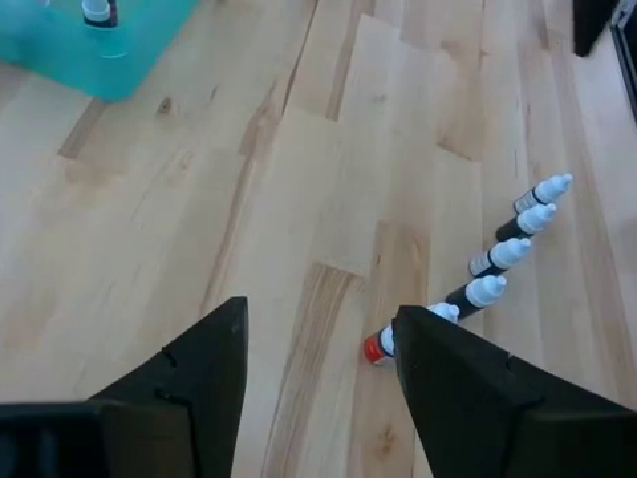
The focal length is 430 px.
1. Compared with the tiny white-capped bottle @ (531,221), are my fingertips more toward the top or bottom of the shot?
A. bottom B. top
A. bottom
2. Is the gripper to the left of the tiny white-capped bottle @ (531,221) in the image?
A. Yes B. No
A. Yes
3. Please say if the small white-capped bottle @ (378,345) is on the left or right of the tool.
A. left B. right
B. right
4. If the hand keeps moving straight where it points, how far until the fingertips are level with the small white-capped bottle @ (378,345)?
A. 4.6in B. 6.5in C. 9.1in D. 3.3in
A. 4.6in
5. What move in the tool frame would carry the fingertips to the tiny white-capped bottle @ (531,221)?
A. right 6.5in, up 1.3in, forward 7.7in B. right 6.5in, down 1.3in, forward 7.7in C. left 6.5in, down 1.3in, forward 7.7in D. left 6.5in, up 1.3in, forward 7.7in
B. right 6.5in, down 1.3in, forward 7.7in
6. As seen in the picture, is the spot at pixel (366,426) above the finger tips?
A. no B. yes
A. no
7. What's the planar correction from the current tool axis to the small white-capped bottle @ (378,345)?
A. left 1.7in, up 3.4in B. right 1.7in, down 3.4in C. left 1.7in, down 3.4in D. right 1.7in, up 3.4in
B. right 1.7in, down 3.4in
